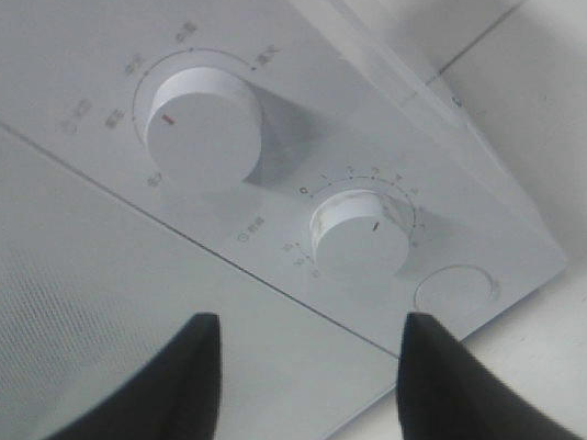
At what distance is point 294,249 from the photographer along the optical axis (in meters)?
0.224

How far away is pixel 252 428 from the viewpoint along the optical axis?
295mm

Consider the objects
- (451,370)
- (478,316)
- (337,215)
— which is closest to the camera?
(451,370)

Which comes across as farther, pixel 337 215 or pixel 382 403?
pixel 382 403

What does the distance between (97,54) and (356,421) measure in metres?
0.242

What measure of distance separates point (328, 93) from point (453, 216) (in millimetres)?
75

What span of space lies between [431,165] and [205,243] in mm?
93

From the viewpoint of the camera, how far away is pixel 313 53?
0.177 metres

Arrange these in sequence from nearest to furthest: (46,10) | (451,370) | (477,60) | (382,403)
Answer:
(451,370), (46,10), (382,403), (477,60)

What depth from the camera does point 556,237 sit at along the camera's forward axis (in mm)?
277

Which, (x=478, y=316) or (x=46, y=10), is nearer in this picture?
(x=46, y=10)

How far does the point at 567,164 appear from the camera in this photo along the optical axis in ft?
0.981

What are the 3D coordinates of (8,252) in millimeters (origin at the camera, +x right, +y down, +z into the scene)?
(-110, 13, 218)

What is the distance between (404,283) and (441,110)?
0.101 m

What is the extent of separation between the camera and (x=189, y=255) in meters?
0.224

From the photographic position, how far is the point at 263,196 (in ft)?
0.682

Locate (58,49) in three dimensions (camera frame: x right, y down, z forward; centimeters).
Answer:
(-7.3, -5.3, 17.3)

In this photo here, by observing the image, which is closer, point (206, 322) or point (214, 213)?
point (206, 322)

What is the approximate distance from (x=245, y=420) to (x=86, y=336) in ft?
0.314

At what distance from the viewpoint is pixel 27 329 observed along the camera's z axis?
242 millimetres

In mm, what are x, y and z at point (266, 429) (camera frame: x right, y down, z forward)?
(-14, 112, 296)

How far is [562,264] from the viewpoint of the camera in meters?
0.240
